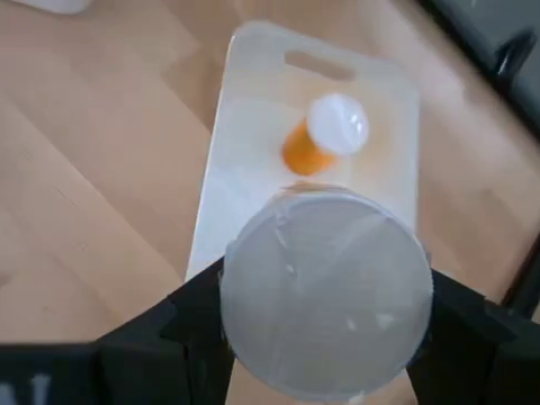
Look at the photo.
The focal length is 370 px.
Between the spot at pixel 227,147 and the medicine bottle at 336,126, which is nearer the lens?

the medicine bottle at 336,126

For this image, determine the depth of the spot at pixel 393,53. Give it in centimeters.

37.2 centimeters

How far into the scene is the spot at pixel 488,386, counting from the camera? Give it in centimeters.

6.1 centimeters

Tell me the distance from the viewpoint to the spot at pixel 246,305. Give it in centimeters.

7.7 centimeters

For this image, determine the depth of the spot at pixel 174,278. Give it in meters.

0.264 meters

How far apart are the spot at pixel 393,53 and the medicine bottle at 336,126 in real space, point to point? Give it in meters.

0.182 meters

